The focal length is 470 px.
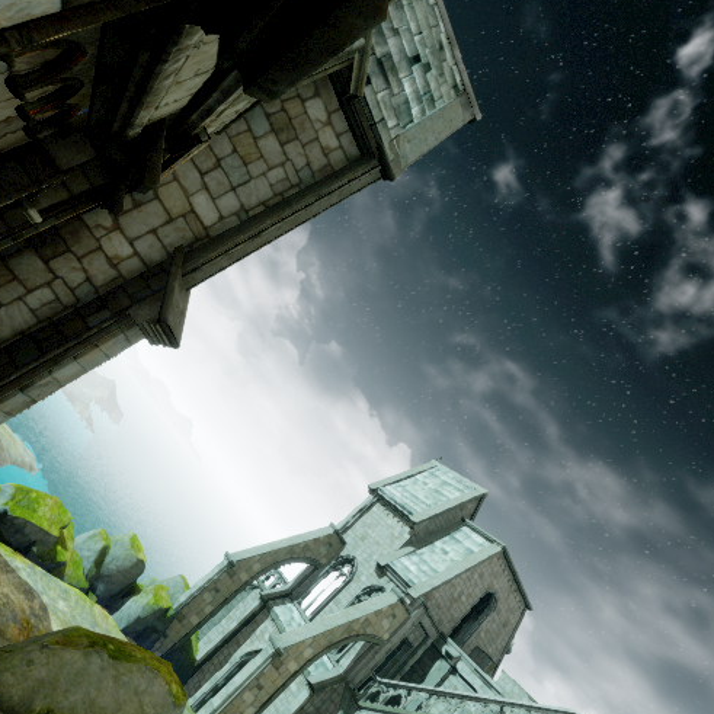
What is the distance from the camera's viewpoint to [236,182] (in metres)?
8.47

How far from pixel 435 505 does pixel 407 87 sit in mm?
26911

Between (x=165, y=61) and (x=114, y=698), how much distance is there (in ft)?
58.0

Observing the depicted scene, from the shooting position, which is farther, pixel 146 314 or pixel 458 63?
pixel 458 63

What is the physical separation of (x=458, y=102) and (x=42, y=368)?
1190cm

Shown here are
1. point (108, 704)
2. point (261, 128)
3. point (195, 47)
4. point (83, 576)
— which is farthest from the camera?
point (83, 576)

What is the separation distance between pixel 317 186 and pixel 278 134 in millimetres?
1222

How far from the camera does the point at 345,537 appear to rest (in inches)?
1269

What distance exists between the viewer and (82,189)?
4.04 metres

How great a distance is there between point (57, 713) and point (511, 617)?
26594mm

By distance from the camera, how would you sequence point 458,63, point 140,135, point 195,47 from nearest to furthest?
point 195,47 → point 140,135 → point 458,63

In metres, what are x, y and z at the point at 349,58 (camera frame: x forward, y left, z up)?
(8.72, 0.15, 5.84)

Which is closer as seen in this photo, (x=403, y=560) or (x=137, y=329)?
(x=137, y=329)

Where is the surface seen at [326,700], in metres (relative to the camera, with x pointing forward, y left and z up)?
(24.01, 1.54, -16.76)

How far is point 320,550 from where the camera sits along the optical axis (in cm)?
3072

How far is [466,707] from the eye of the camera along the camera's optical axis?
79.8ft

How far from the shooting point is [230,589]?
91.2 ft

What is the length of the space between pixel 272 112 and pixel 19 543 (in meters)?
21.3

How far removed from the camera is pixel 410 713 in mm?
22580

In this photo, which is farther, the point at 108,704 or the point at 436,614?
the point at 436,614

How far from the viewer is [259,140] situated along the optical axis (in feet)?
28.0

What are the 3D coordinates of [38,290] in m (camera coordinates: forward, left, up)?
(7.22, 5.04, 1.08)

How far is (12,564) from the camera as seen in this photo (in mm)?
18511
